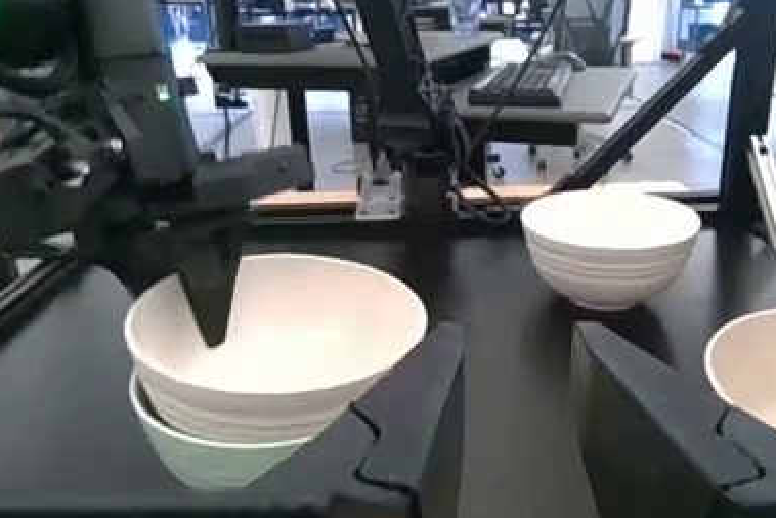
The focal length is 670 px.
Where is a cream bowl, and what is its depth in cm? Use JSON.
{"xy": [328, 318], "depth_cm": 40.6}
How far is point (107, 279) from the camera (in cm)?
63.4
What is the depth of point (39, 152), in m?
0.28
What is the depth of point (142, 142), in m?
0.31
